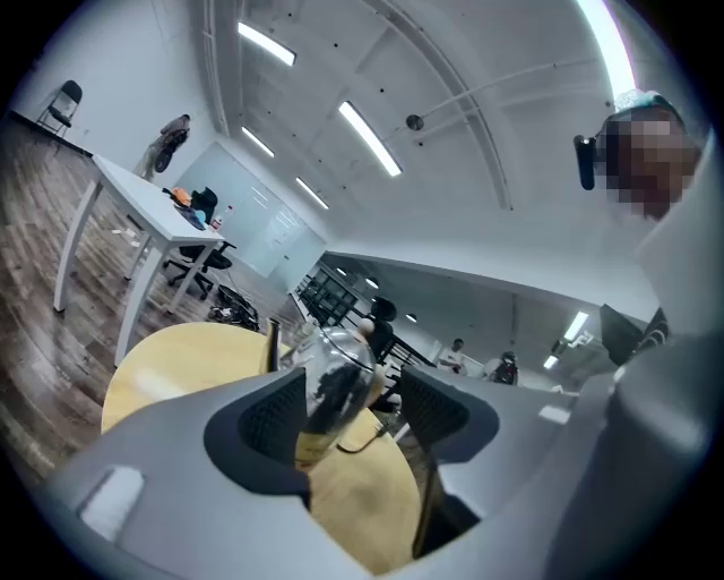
**Using depth, how far is the surface at 438,230 from the surface at 327,218? In metres, please.**
4.52m

**Distance, the surface at 450,190 to the surface at 222,199? In metres, please.**
6.05m

**Do you think the surface at 450,190 or the surface at 327,218 is closer to the camera?**
the surface at 450,190

